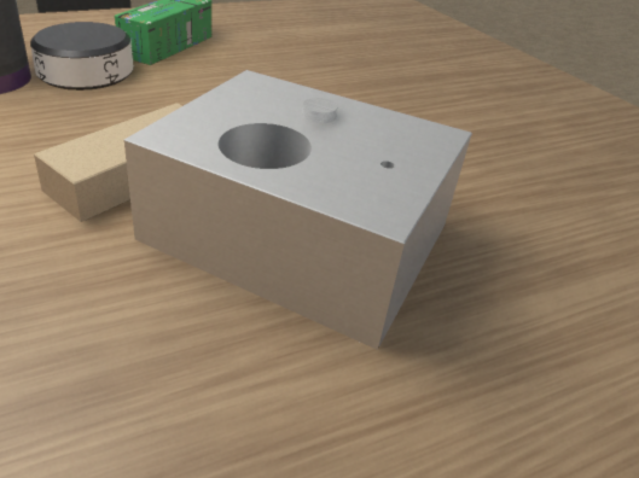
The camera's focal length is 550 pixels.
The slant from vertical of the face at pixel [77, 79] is 0 deg.
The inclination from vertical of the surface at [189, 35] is 0 deg.
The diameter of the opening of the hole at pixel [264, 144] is 1.9 inches.
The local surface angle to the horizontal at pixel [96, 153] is 0 deg.
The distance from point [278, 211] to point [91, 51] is 11.5 inches.
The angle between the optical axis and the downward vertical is 52 deg.
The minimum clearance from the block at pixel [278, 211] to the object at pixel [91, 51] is 6.3 inches.
